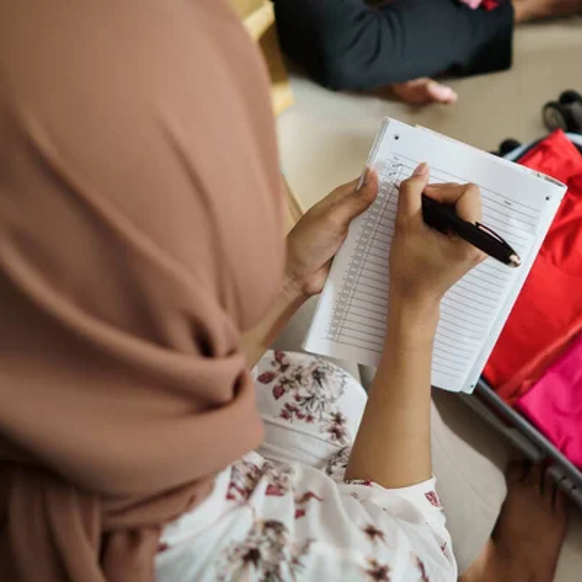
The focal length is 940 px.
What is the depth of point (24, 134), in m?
0.51
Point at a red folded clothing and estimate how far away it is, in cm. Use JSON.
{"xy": [568, 271], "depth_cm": 109.0}
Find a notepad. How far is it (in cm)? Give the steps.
Pixel: (473, 294)
Opposite edges: (357, 361), (505, 160)
Size in the image = sqrt((505 - 357)**2 + (361 - 160)**2) = 250 px
Physical size ~ 22.1 cm
Distance = focal length * physical size / size in the image = 940 * 22.1 / 250 = 83.1 cm
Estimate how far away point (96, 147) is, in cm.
52.0
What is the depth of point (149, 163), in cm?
53.0
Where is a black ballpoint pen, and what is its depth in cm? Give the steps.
Pixel: (467, 232)
Opposite edges: (422, 205), (521, 262)
Size in the image = sqrt((521 - 422)**2 + (262 - 205)**2) = 114 px
Physical size ~ 9.1 cm
Distance = focal length * physical size / size in the image = 940 * 9.1 / 114 = 75.0 cm
